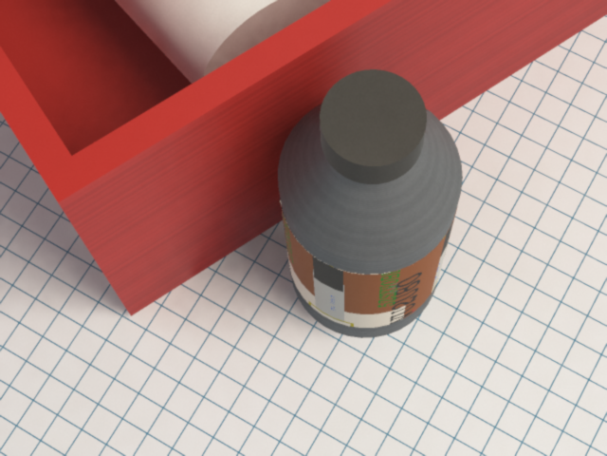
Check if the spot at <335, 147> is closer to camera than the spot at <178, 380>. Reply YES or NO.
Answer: YES
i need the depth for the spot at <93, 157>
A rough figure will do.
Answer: About 0.33 m
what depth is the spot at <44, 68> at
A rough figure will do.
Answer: About 0.47 m
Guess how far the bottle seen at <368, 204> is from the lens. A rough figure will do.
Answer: About 0.33 m
